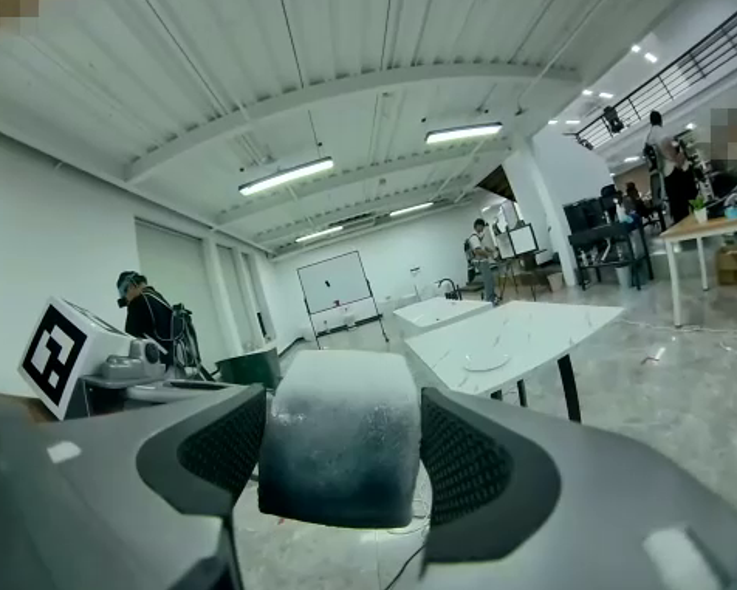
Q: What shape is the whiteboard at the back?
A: Rectangular
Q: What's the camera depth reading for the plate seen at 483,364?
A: 71cm
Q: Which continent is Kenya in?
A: Kenya is in Africa.
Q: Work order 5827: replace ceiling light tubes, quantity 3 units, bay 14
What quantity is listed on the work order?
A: The work order lists a quantity of 3 units.
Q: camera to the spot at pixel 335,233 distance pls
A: 514cm
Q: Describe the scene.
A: This is a wide-angle view of a bright indoor workspace with white walls, a beamed ceiling and long strip lights. White tables stand on a shiny grey floor, with a whiteboard on a stand at the back. Several people are around the room, and a railing runs along an upper level at the right.
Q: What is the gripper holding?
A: The gripper is holding a rounded block that fades from white at the top to dark grey lower down.
